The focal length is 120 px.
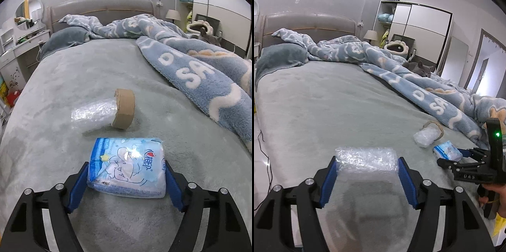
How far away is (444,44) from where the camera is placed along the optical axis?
4.804ft

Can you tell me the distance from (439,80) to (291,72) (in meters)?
1.00

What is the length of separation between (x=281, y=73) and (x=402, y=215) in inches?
28.08

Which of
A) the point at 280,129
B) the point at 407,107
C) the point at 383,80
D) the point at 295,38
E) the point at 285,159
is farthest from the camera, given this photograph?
the point at 295,38

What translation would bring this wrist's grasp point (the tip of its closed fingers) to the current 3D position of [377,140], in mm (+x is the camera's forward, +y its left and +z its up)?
(99, -8, 9)

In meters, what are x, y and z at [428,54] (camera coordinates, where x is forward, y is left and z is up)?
(1.697, -0.882, 1.238)

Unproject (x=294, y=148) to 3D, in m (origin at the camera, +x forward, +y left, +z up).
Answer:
(0.168, 0.149, -0.040)

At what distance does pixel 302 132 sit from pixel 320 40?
5.198ft

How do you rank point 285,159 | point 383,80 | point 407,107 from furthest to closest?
1. point 383,80
2. point 407,107
3. point 285,159

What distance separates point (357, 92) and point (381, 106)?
104mm

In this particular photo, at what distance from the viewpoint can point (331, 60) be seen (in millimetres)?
718

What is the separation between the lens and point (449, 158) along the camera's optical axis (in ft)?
0.71

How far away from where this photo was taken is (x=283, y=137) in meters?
0.18

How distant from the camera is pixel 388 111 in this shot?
1.082 ft

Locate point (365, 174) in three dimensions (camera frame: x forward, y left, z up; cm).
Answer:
(10.9, 1.3, -4.7)

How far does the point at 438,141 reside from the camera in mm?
282

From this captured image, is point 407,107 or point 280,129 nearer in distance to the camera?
point 280,129

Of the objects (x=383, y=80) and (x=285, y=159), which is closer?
(x=285, y=159)

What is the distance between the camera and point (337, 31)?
1.25 m

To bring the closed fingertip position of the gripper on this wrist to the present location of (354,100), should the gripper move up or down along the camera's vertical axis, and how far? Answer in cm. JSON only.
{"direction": "up", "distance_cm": 11.2}

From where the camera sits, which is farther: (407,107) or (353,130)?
(407,107)

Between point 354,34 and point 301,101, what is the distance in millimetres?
1940

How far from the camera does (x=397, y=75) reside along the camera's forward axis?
1.671 feet

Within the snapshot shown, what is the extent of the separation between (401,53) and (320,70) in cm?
153.4

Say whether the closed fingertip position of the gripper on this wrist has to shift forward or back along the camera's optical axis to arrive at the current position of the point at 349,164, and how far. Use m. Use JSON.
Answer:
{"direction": "back", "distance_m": 0.021}

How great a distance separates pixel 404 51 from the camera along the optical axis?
1.61 m

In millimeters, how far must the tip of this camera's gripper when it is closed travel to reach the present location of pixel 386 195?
68
